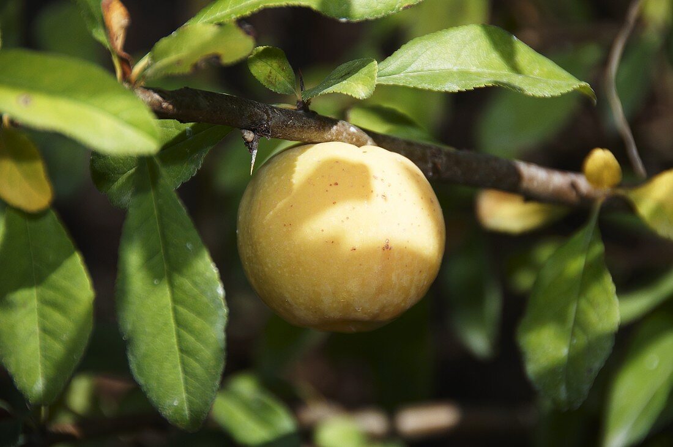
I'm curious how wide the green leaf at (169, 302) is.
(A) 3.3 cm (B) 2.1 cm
(B)
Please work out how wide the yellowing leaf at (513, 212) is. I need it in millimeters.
11 mm
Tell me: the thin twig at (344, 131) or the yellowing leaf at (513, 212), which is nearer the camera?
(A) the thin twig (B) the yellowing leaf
(A)
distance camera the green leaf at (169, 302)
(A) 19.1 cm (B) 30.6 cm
(A)
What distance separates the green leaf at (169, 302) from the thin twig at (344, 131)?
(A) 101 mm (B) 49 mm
(B)
